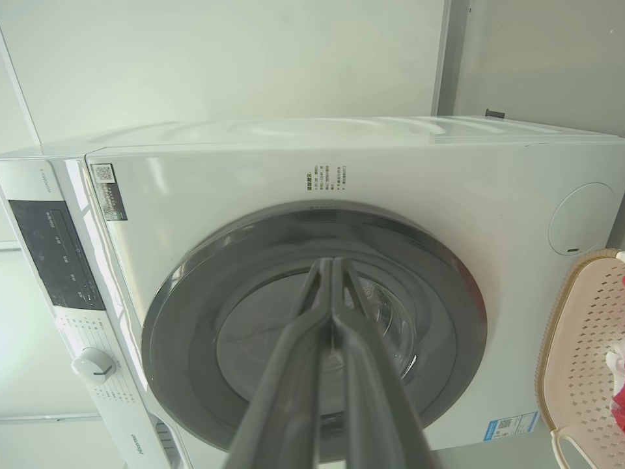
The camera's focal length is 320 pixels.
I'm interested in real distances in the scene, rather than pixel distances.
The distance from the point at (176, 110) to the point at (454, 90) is 87 centimetres.
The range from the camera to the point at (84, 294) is 53 centimetres.
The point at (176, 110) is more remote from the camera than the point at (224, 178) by 61 centimetres.
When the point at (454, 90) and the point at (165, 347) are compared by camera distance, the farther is the point at (454, 90).
